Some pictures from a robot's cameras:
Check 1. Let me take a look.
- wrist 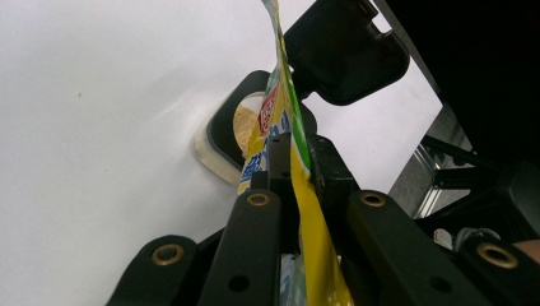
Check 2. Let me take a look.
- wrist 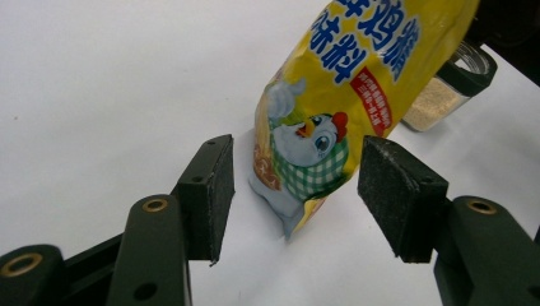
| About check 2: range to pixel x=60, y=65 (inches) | 8.8 |
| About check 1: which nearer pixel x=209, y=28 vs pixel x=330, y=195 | pixel x=330, y=195 |
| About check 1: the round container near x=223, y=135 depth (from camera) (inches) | 7.7 |
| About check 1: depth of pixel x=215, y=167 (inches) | 9.8 |
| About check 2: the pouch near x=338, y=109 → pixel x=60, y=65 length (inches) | 8.9 |
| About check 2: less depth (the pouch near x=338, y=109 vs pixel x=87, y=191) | pouch near x=338, y=109 |
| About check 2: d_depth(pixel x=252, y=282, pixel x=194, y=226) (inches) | 4.3 |
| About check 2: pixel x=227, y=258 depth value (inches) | 7.4 |
